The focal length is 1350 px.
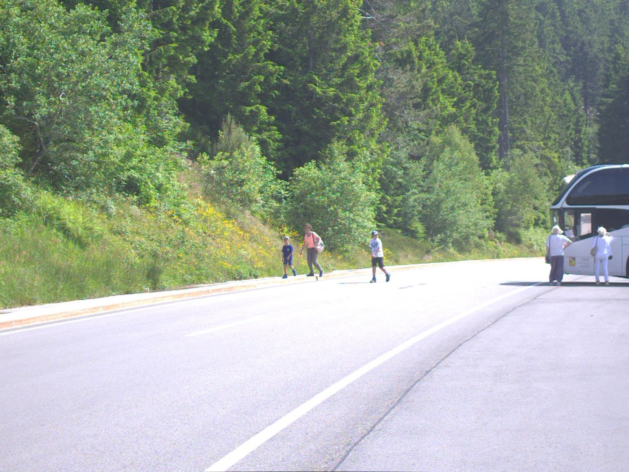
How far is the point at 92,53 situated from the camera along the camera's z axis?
38.2 meters

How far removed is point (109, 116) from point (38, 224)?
502cm

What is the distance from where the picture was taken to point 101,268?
3282 cm

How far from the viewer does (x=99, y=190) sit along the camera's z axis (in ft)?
132

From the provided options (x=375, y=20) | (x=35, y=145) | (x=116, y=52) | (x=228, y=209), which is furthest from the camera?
(x=375, y=20)

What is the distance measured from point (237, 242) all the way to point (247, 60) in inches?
753

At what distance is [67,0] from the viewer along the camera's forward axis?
38739mm

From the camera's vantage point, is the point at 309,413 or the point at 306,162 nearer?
the point at 309,413

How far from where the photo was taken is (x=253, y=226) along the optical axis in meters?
50.5

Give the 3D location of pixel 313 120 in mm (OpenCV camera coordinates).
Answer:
(-30, -5628, 65933)

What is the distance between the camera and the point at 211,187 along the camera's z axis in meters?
50.1

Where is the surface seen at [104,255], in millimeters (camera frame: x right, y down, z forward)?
(-5231, 472, 33526)

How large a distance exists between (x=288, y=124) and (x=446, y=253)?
11.7 m

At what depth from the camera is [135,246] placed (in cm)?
3768

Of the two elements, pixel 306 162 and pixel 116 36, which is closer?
pixel 116 36

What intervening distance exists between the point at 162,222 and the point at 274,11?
30.5 meters

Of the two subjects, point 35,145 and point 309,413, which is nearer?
point 309,413

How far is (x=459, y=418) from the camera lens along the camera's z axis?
10.4 metres

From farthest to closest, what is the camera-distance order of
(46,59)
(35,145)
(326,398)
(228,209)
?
1. (228,209)
2. (46,59)
3. (35,145)
4. (326,398)

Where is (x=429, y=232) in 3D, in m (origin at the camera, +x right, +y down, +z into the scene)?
(6.41, -0.20, 75.38)

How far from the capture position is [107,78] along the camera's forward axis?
36410mm

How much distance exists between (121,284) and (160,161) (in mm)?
11146

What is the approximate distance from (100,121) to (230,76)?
84.0ft
